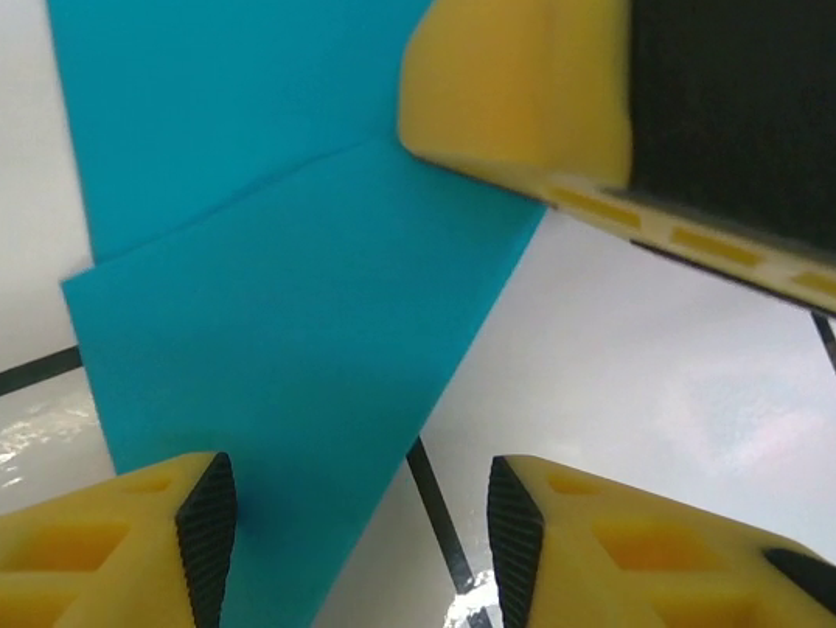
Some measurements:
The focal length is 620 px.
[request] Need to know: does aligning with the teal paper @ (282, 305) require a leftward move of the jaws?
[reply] yep
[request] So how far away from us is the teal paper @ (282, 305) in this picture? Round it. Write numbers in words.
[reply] five inches
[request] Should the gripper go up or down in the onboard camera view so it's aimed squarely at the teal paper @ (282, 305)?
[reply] up
